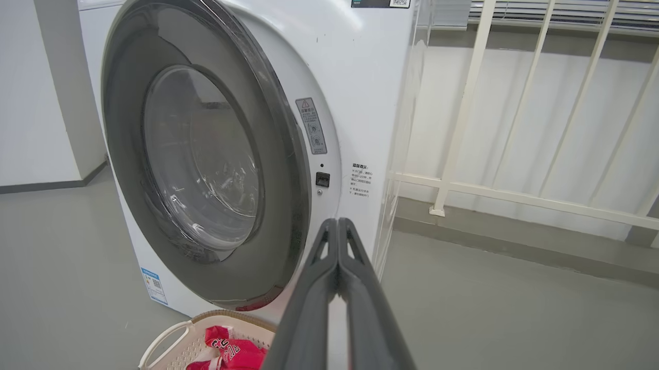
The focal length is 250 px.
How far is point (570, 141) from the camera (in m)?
0.963
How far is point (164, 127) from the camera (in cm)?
47.9
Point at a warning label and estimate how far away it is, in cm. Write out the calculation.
Position in the image: (310, 127)
Endpoints: (303, 98), (321, 153)
Apparent size = sqrt((321 - 303)**2 + (153 - 98)**2) = 58 px
Actual size ~ 8.3 cm
Depth = focal length * actual size / apparent size = 250 * 8.3 / 58 = 35.8 cm
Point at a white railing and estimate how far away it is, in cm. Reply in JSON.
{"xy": [489, 189], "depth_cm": 103.1}
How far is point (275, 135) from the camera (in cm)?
29.1
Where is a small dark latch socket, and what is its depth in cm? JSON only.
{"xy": [323, 179], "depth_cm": 38.9}
